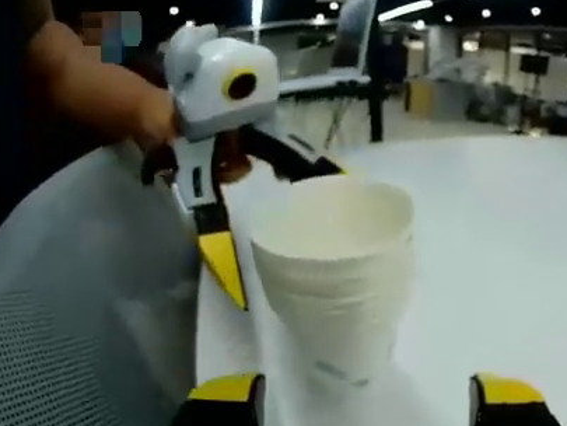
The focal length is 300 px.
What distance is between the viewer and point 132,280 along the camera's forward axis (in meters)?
0.238

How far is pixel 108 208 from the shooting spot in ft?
0.841

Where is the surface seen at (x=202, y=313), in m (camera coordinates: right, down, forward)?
(-0.074, 0.083, 0.244)

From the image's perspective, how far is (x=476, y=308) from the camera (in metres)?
0.185

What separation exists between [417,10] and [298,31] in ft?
8.489

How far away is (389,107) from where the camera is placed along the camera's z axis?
19.147 ft

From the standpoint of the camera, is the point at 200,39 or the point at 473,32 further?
the point at 473,32

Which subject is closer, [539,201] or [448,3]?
[539,201]

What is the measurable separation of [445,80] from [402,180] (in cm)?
525.4

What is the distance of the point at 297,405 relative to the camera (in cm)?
15.3

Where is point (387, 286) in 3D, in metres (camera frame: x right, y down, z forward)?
(0.036, 0.026, 0.098)

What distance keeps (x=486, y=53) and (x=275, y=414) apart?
6.497 m

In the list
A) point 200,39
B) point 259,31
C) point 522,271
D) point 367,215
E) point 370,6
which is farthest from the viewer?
point 259,31

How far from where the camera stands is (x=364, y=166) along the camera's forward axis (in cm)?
50.6

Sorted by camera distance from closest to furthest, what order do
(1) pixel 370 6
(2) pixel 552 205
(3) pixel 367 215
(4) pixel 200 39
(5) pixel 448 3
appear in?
(3) pixel 367 215
(4) pixel 200 39
(2) pixel 552 205
(1) pixel 370 6
(5) pixel 448 3

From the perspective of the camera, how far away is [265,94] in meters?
0.208

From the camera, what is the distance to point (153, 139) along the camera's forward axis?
0.237 meters

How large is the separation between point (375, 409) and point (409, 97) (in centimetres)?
584.1

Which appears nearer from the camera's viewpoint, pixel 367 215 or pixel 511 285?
pixel 367 215

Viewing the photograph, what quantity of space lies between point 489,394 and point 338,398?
0.107 meters

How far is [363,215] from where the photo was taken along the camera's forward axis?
0.404ft

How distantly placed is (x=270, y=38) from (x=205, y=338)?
691.3 centimetres

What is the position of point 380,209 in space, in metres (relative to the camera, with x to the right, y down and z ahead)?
(0.040, -0.002, 0.121)
